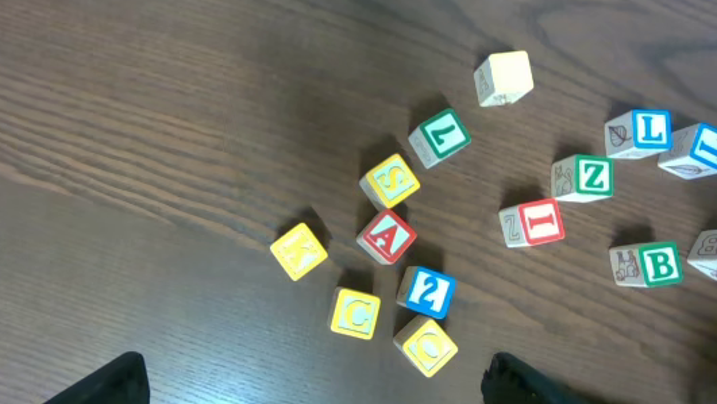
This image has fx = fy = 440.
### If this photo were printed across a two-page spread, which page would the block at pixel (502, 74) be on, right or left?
right

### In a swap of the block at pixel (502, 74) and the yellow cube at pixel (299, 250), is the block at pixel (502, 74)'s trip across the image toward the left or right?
left

